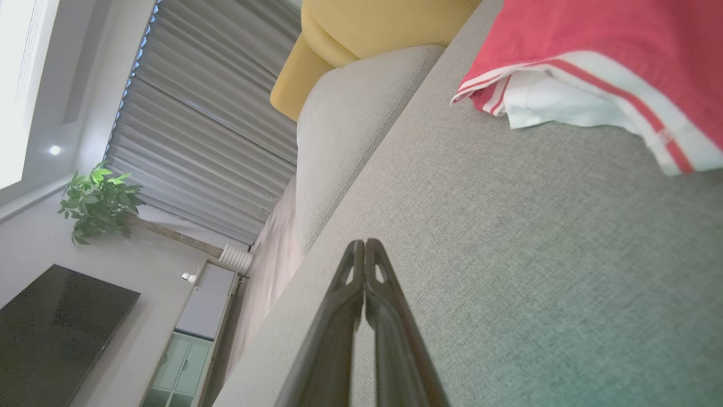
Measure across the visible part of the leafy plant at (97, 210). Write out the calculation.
True span ≈ 76.6 cm
Endpoints: (82, 243), (115, 174)
Span in pixels = √((115 - 82)² + (243 - 174)²) = 76 px
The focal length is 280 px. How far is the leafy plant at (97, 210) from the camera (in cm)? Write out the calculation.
Distance from the camera = focal length · true span / span in pixels = 280 · 76.6 / 76 = 282.2 cm
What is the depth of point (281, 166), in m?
3.693
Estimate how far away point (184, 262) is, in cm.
320.3
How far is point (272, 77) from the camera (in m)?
3.182
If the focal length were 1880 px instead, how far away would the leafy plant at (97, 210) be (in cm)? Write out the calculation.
Distance from the camera = focal length · true span / span in pixels = 1880 · 76.6 / 76 = 1894.8 cm
